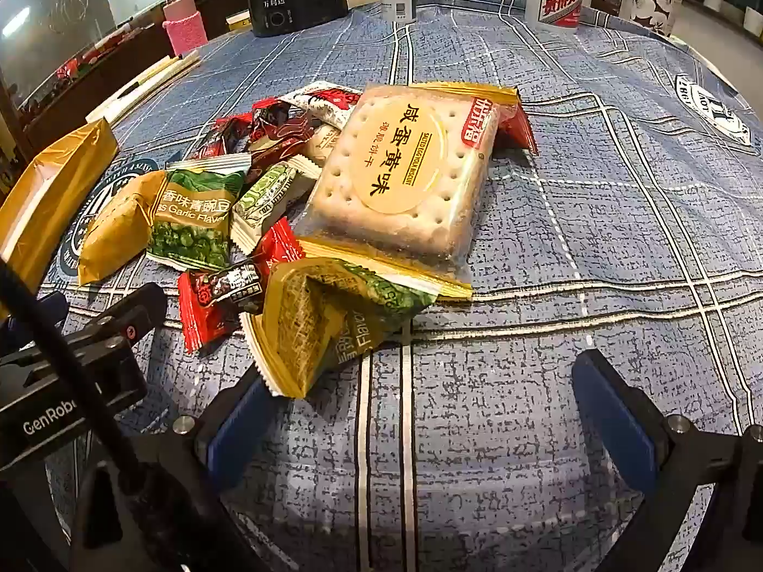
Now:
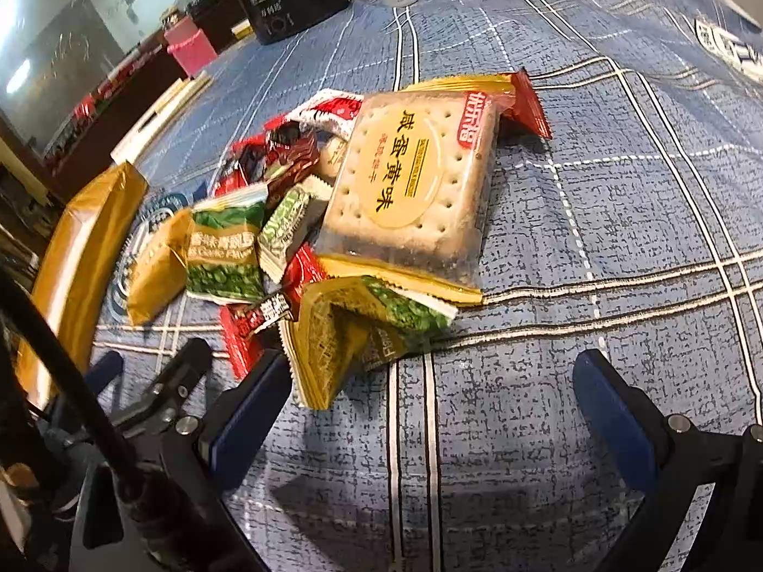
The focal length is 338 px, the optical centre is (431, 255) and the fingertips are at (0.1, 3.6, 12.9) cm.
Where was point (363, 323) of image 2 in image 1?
[341, 304]
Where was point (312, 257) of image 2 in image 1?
[290, 233]
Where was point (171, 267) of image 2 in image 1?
[134, 226]
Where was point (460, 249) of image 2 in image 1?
[457, 241]
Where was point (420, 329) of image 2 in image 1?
[403, 307]
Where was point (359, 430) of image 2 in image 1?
[324, 420]
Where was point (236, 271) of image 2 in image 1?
[206, 236]
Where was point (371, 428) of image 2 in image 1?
[338, 419]
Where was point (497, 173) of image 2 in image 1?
[486, 181]
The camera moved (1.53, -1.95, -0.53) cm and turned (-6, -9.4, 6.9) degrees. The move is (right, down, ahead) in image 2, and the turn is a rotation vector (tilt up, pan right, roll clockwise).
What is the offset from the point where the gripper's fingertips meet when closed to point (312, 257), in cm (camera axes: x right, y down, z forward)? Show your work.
Match in image 1: (290, 233)
Lens distortion: small
Without the rotation = (290, 233) rotated by (6, 9.4, -6.9) degrees = (347, 212)
Shift in y = 212 - 257 = -45 px
Pixels from centre = 212 - 255 = -43 px
Depth = (focal length * move down - pixels from centre * move ahead) / shift = (338 * (-1.95) - (-43) * (-0.53)) / (-45) = (-659.1 - 22.79) / (-45) = -681.89 / (-45) = 15.2 cm
Right of the camera ~ -5.6 cm
Down from the camera ~ 0.1 cm
Offset = (right, down, depth) - fingertips = (-5.6, 0.1, 15.2) - (0.1, 3.6, 12.9) = (-5.7, -3.5, 2.3) cm
Between the fingers? no
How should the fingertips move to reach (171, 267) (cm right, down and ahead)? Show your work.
Match in image 1: (134, 226)
Lens distortion: too large to triangulate
Depth by eye ~ 15.5 cm
Right of the camera ~ -15.2 cm
Down from the camera ~ 0.7 cm
Offset = (right, down, depth) - fingertips = (-15.2, 0.7, 15.5) - (0.1, 3.6, 12.9) = (-15.3, -2.9, 2.6) cm
Between the fingers? no
